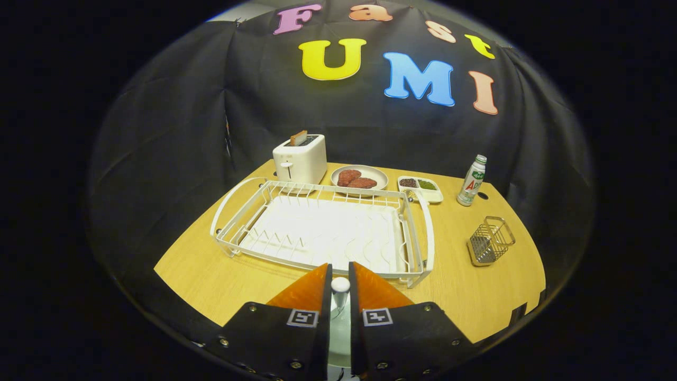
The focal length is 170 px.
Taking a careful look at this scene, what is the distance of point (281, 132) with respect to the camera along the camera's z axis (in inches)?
32.09

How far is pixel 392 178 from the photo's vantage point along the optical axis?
2.187ft

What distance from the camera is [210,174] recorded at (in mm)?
785

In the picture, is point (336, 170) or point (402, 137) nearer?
point (336, 170)

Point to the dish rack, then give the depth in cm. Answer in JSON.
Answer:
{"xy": [322, 227], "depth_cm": 41.8}

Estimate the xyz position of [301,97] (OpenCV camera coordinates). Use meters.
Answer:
(-0.206, -0.563, 0.703)

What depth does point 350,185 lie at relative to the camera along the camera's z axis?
57.6 cm

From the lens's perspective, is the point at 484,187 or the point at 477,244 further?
the point at 484,187

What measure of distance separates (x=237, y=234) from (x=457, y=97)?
3.689 feet

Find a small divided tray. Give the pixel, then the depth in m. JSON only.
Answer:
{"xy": [421, 186], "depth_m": 0.581}

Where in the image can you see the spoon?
(340, 286)

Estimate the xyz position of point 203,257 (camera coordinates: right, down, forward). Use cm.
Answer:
(-35.3, 17.4, 30.5)

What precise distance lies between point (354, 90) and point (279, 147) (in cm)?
50.0

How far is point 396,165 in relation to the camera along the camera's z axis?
2.796 feet

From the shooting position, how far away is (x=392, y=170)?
28.68 inches

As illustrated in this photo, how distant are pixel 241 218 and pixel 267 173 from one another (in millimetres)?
341

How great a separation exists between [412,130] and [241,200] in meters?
0.817

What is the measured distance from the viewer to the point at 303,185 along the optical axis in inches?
18.79

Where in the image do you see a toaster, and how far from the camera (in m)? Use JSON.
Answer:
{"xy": [300, 159], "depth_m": 0.468}

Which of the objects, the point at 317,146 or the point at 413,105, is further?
the point at 413,105

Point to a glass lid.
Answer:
[339, 330]

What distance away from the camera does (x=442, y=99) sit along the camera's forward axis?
0.619 metres

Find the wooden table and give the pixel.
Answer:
[476,297]
